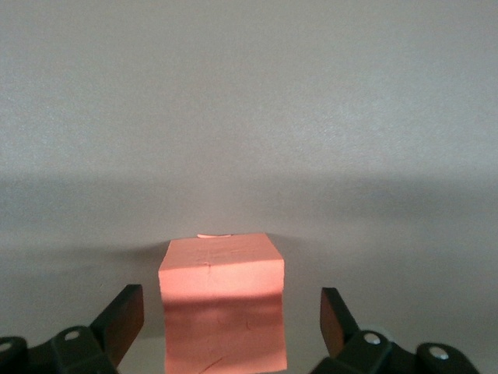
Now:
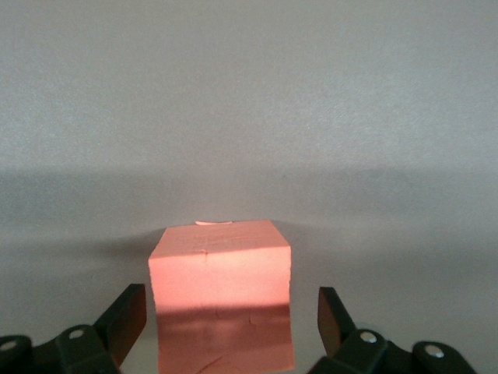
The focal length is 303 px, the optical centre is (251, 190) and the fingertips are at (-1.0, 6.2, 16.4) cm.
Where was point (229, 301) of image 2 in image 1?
[229, 308]
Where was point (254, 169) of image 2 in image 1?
[251, 185]
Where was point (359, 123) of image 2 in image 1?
[354, 134]
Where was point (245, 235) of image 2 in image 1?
[243, 248]
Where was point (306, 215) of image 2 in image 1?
[299, 228]
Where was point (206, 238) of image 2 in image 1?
[208, 250]
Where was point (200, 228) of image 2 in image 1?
[202, 241]
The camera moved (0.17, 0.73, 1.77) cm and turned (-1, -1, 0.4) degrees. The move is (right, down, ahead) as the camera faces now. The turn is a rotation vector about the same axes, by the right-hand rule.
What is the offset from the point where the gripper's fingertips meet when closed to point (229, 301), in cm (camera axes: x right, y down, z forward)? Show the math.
Same point in image 1: (229, 308)
Lens distortion: small
With the camera's turn undone = (229, 308) rotated by (1, 1, -0.4) degrees = (235, 302)
Shift in x = 235 - 229 = 6 px, too small to triangulate
Estimated depth ≈ 12.7 cm
Right of the camera = (x - centre x) × depth / focal length = (229 - 251) × 12.7 / 303 = -0.9 cm
Down from the camera = (y - centre y) × depth / focal length = (301 - 190) × 12.7 / 303 = 4.7 cm
Offset = (right, down, depth) - fingertips = (-0.9, 4.7, 12.7) - (-1.0, 6.2, 16.4) = (0.1, -1.5, -3.7) cm
Between the fingers? no
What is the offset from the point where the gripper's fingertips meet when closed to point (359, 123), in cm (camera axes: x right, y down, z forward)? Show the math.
Same point in image 1: (354, 134)
Lens distortion: small
With the camera's turn undone = (354, 134) rotated by (1, 1, -0.4) degrees = (360, 127)
Shift in y = 127 - 123 = 4 px, too small to triangulate
Estimated depth ≈ 18.6 cm
Right of the camera = (x - centre x) × depth / focal length = (359 - 251) × 18.6 / 303 = 6.6 cm
Down from the camera = (y - centre y) × depth / focal length = (123 - 190) × 18.6 / 303 = -4.1 cm
Offset = (right, down, depth) - fingertips = (6.6, -4.1, 18.6) - (-1.0, 6.2, 16.4) = (7.6, -10.3, 2.2) cm
Between the fingers? no
